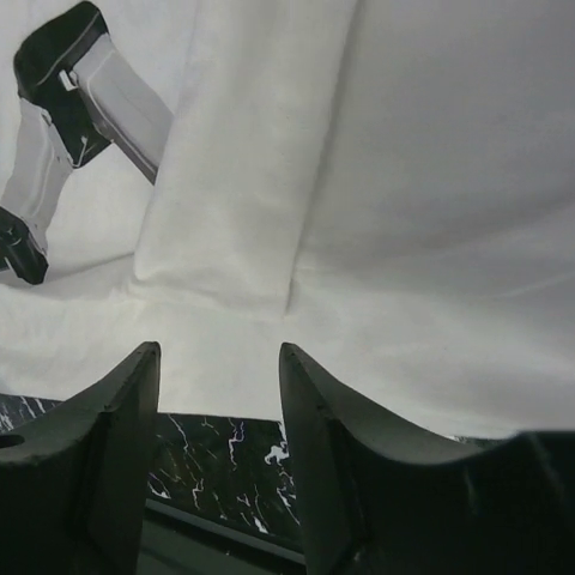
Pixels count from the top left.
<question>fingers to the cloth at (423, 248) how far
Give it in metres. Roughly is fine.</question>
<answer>Something like 0.08 m.</answer>
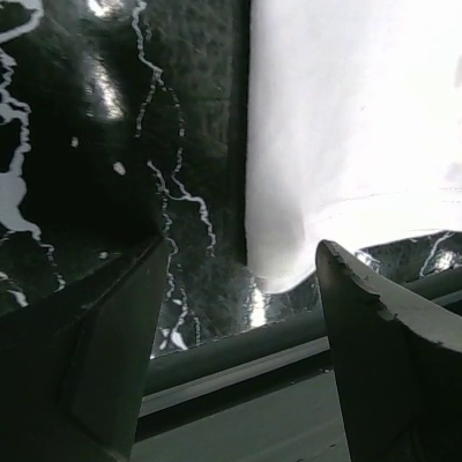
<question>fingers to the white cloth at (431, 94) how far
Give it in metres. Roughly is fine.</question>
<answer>Something like 0.10 m.</answer>
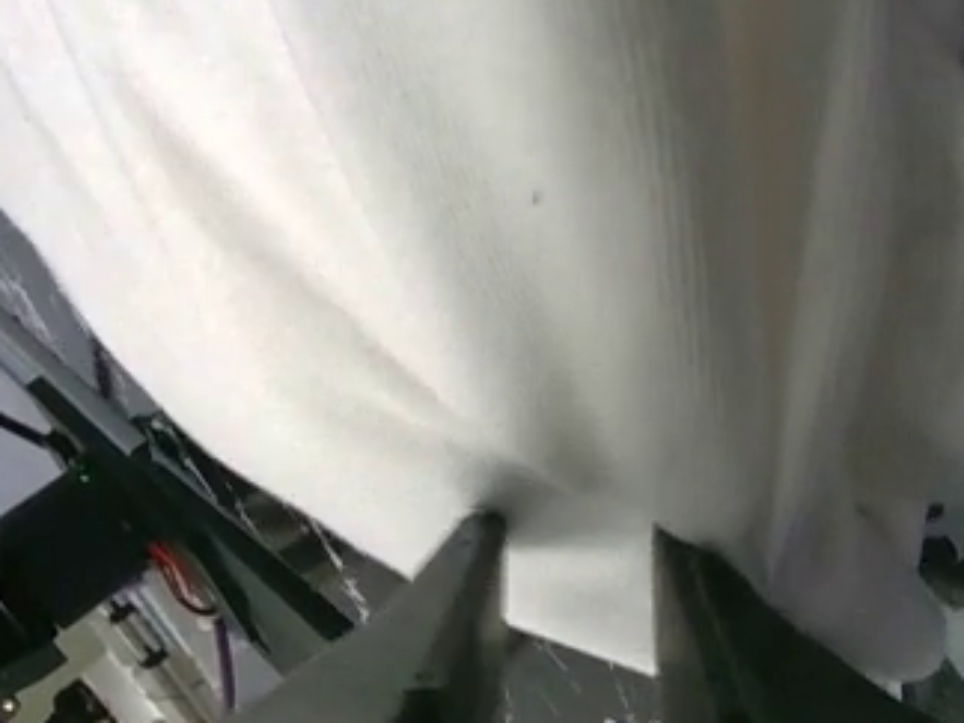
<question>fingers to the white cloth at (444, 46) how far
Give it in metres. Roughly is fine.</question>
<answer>Something like 0.07 m.</answer>
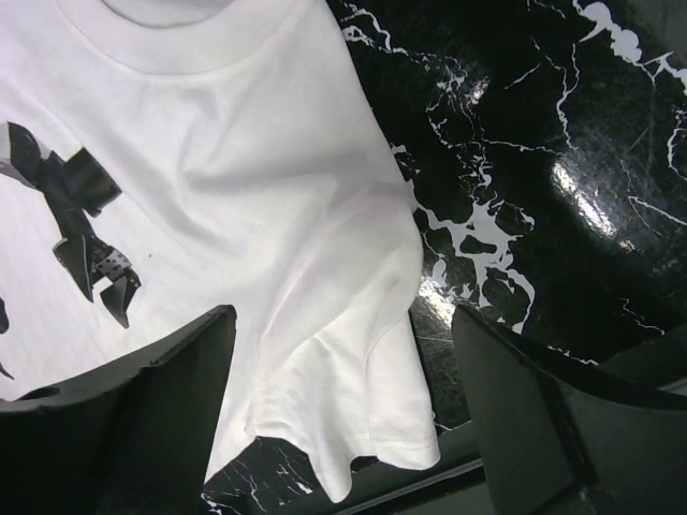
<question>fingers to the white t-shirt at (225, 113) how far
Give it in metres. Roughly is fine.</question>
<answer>Something like 0.14 m.</answer>
